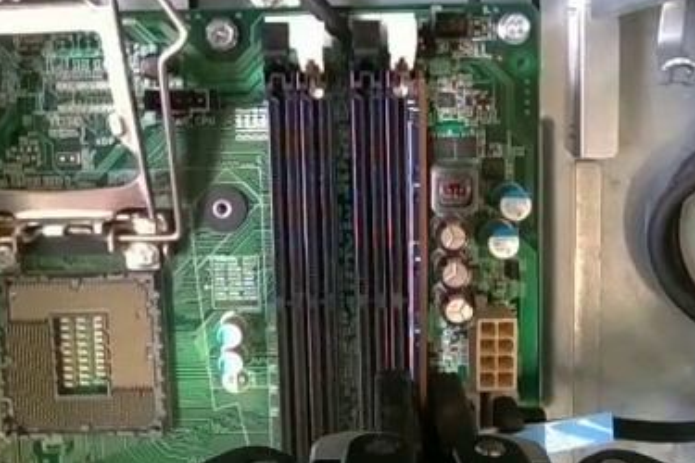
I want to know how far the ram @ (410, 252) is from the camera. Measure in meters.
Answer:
0.178
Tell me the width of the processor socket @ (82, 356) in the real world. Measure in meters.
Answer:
0.040
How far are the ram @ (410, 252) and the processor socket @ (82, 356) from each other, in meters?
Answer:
0.089
